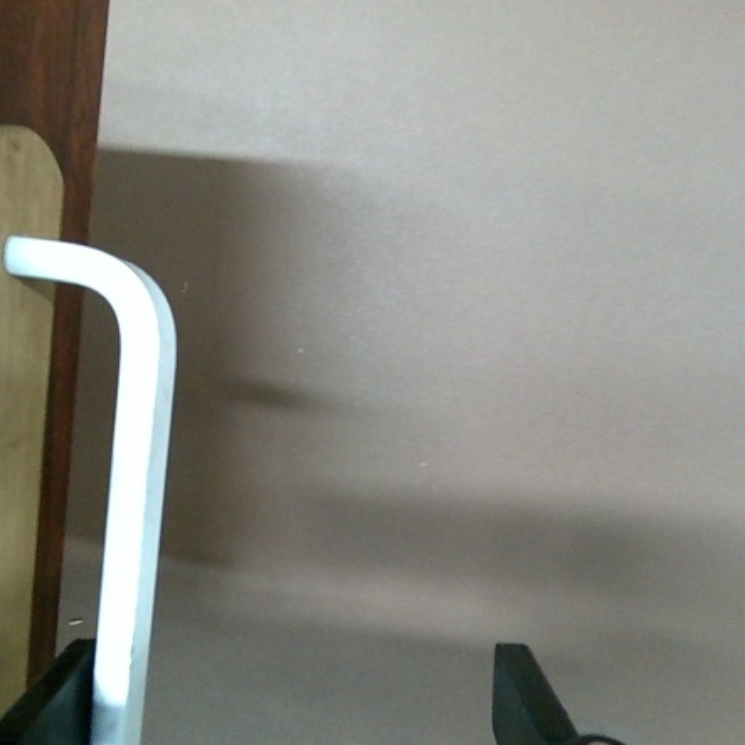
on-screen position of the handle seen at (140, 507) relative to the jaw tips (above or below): above
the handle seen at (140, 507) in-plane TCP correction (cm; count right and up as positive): -2.9, +4.7
